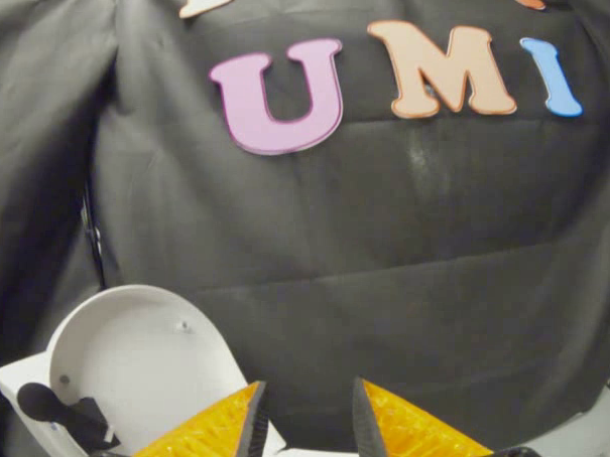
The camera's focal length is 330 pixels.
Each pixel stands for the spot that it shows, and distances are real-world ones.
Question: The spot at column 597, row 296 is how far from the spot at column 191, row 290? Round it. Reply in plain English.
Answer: The distance is about 106 cm.

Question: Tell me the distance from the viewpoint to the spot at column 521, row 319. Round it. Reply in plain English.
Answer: It's 65 cm away.

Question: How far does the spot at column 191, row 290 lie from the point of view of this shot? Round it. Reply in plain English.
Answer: It's about 70 cm away.

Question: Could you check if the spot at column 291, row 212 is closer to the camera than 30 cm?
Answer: no

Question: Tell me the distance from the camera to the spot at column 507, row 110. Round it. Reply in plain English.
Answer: Its depth is about 63 cm.

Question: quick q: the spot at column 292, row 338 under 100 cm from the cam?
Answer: yes

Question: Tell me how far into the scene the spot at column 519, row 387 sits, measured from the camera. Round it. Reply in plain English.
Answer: Somewhere near 64 cm.

